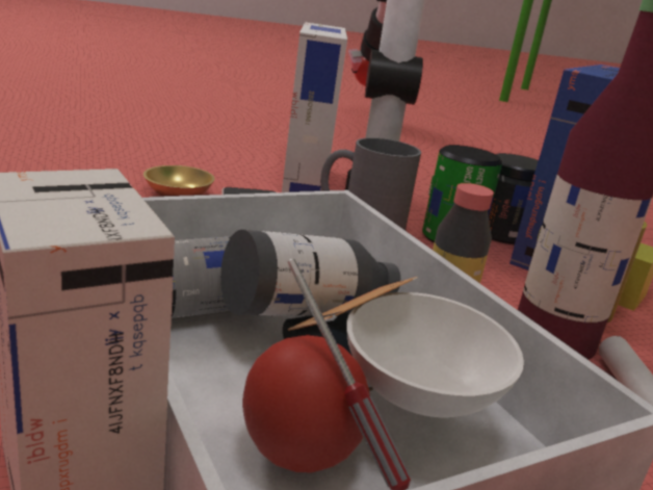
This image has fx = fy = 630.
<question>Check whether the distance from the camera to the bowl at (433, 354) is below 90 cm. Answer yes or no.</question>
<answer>yes</answer>
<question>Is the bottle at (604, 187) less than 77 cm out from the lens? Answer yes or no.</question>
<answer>yes</answer>
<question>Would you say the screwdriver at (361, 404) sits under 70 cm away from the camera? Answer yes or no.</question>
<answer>yes</answer>
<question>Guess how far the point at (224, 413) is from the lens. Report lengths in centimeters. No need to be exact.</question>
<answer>42 cm</answer>
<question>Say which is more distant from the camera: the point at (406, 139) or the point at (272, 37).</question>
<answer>the point at (272, 37)</answer>
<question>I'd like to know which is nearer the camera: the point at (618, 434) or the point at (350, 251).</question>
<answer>the point at (618, 434)</answer>
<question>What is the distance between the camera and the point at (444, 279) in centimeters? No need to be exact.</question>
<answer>52 cm</answer>
